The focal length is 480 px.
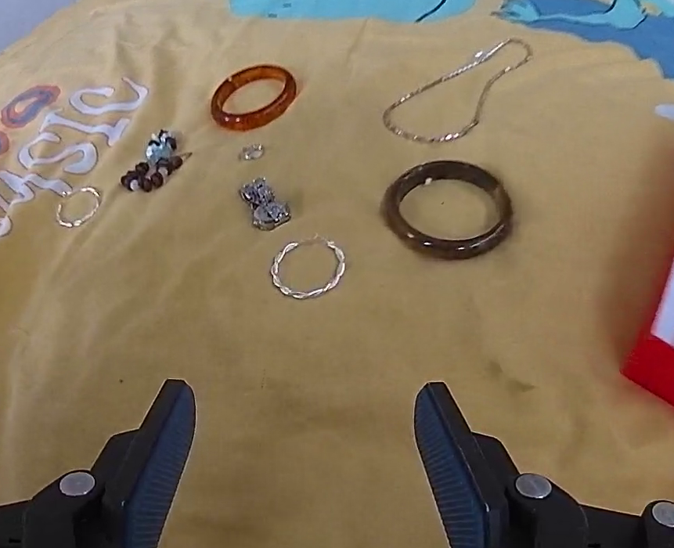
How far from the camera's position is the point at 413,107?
0.343 meters

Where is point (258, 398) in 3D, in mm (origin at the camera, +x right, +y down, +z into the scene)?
(-35, 57, 214)

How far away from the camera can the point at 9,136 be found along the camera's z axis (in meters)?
0.421

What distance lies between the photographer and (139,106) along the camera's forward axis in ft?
1.341

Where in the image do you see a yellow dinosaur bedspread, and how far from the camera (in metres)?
(294, 517), 0.178 metres

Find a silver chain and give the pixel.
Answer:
(451, 95)

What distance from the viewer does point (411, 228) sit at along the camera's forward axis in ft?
0.877

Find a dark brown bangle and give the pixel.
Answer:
(447, 208)

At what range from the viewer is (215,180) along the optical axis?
322mm

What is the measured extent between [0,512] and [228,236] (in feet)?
0.757

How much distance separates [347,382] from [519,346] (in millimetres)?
82

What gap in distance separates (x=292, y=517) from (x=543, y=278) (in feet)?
0.554

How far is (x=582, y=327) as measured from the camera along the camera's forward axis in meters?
0.215

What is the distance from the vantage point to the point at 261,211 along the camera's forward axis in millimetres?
294

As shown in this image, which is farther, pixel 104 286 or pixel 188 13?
pixel 188 13

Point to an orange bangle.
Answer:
(255, 96)

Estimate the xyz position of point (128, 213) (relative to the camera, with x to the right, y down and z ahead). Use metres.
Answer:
(-0.144, -0.042, 0.312)

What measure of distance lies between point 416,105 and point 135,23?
17.89 inches

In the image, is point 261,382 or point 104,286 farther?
point 104,286

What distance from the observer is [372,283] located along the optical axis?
0.250 m

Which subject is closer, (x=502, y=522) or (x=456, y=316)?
(x=502, y=522)
